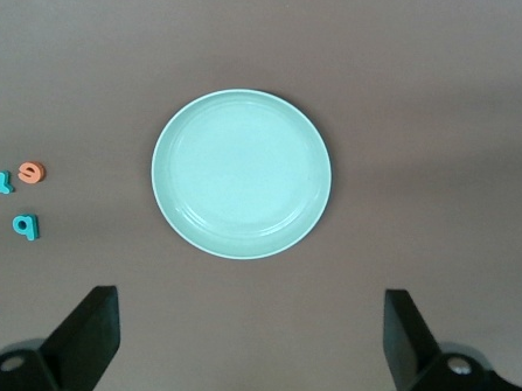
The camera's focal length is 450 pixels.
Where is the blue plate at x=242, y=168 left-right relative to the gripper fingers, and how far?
Measured sideways from the fingers, the position of the blue plate at x=242, y=168 is 1.4 in to the left.

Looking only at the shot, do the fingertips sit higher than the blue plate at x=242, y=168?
No.

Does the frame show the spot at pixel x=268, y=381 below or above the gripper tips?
The spot at pixel x=268, y=381 appears below the gripper tips in the frame.

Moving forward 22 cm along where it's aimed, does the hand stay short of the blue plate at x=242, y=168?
Yes

